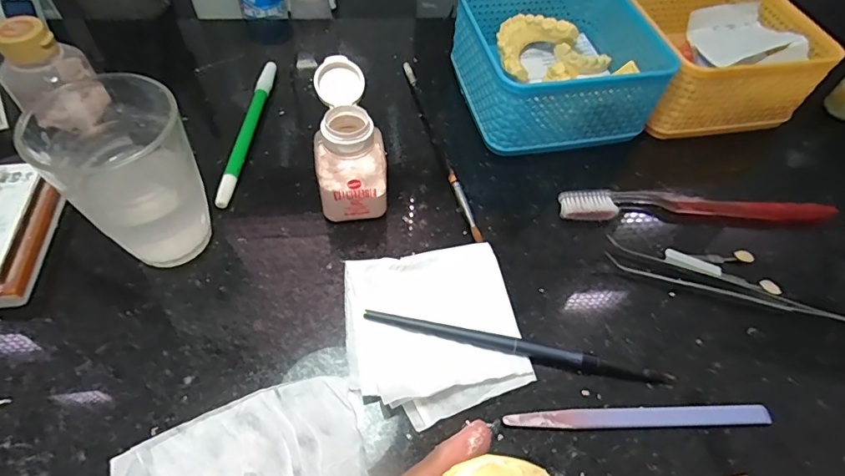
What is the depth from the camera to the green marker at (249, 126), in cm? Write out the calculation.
Edges: (273, 61), (219, 208)
True size parallel to the image plane ≈ 11.4 cm
Apparent size = √((273 − 219)² + (208 − 61)²) = 157 px
Focal length ≈ 470 px
Distance = focal length × true size / apparent size = 470 × 11.4 / 157 = 34.1 cm
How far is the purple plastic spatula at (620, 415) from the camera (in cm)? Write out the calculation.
Edges: (500, 420), (769, 414)
True size parallel to the image plane ≈ 13.8 cm
Apparent size = √((769 − 500)² + (420 − 414)²) = 269 px
Distance = focal length × true size / apparent size = 470 × 13.8 / 269 = 24.1 cm
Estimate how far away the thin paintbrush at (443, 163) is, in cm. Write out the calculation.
Edges: (403, 61), (479, 242)
True size parallel to the image plane ≈ 14.4 cm
Apparent size = √((479 − 403)² + (242 − 61)²) = 196 px
Distance = focal length × true size / apparent size = 470 × 14.4 / 196 = 34.5 cm
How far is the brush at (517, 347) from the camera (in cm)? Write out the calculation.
Edges: (363, 313), (669, 383)
True size parallel to the image plane ≈ 17.2 cm
Apparent size = √((669 − 363)² + (383 − 313)²) = 314 px
Distance = focal length × true size / apparent size = 470 × 17.2 / 314 = 25.7 cm
